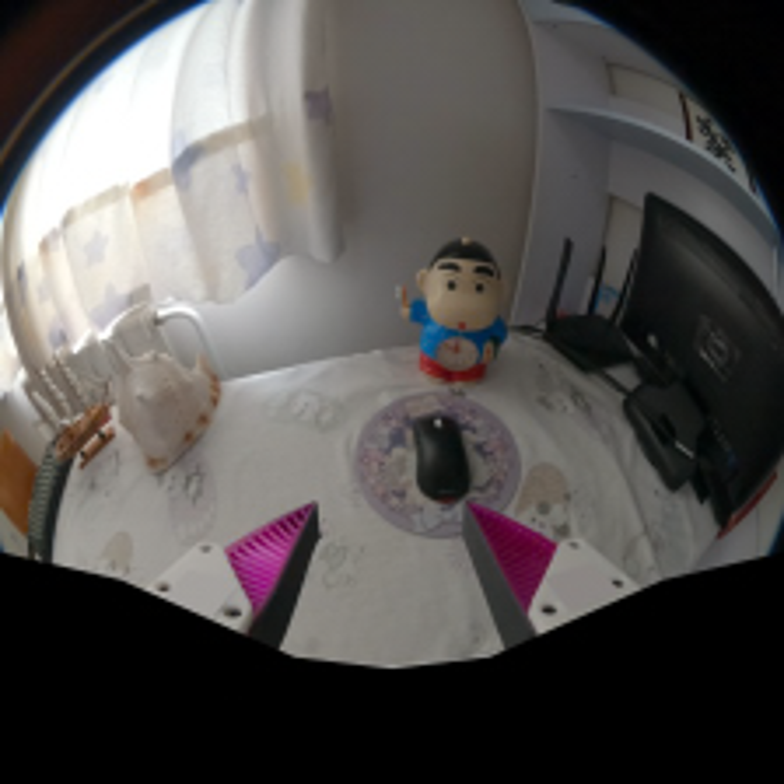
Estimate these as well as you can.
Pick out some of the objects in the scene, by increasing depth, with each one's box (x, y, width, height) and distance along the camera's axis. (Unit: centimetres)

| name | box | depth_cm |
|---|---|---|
| black computer mouse | [413, 413, 56, 91] | 36.0 |
| round purple mouse pad | [354, 392, 168, 147] | 39.7 |
| cartoon boy figurine | [402, 238, 106, 144] | 40.5 |

